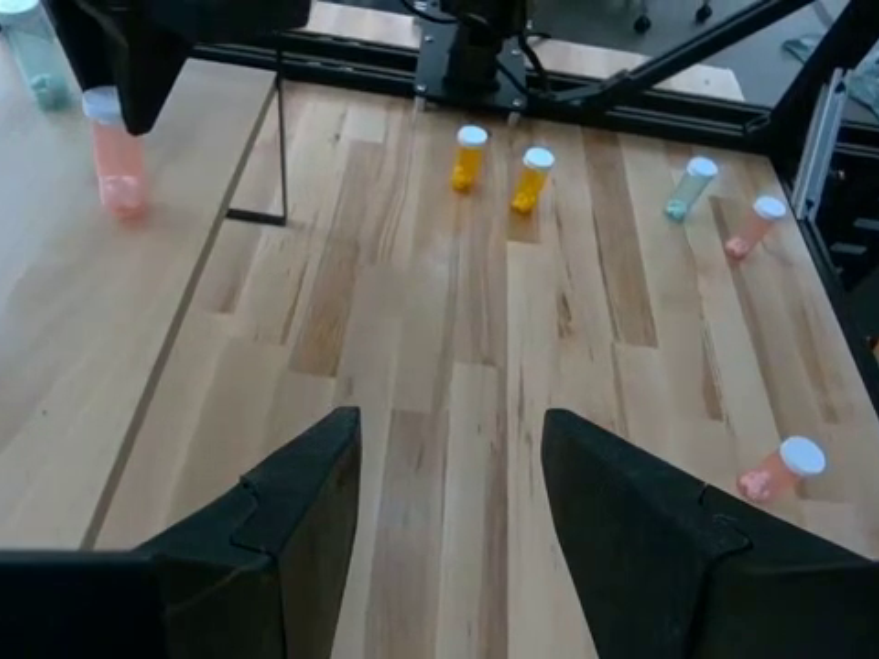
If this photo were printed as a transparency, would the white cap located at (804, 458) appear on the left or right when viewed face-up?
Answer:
Right
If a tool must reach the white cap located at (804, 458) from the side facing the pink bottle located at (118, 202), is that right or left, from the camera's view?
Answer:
Left
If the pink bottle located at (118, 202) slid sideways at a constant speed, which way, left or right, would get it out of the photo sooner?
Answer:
Left
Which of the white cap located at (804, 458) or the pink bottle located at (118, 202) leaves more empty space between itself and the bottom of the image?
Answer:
The pink bottle
